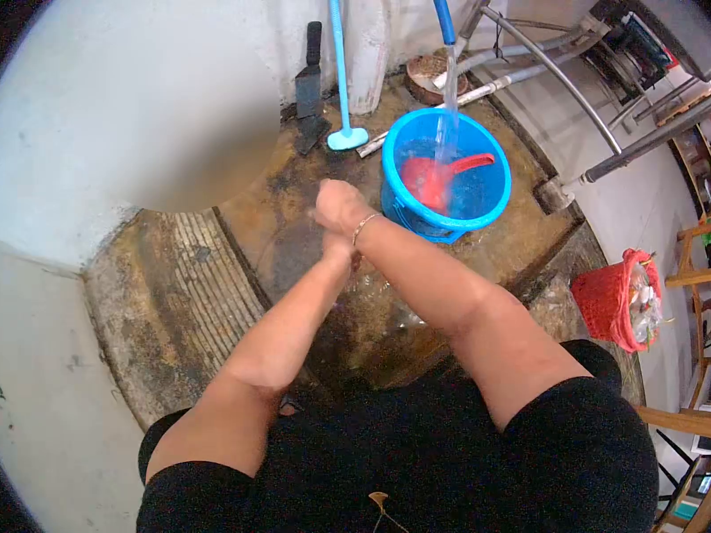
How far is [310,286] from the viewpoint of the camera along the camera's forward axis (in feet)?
1.163

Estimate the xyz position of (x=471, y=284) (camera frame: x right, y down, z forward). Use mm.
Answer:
(123, 19, 274)

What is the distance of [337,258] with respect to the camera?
15.11 inches

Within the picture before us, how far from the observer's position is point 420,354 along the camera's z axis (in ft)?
2.130

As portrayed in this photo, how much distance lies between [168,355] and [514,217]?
1063 mm

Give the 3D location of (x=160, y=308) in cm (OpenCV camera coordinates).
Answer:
(-51.1, 10.6, 57.4)

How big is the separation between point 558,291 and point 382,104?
2.386 ft

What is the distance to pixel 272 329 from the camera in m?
0.305

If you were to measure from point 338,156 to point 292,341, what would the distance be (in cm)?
55.6

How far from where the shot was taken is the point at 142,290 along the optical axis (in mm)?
576

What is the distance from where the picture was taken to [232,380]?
0.245m

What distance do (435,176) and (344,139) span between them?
268 millimetres

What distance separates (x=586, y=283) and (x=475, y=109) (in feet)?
2.200

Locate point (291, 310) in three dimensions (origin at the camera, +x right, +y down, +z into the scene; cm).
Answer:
(-8.0, 5.5, 33.0)

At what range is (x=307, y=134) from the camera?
709mm

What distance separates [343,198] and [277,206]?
37.2cm

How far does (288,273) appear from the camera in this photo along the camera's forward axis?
0.671 meters

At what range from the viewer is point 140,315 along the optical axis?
0.560m
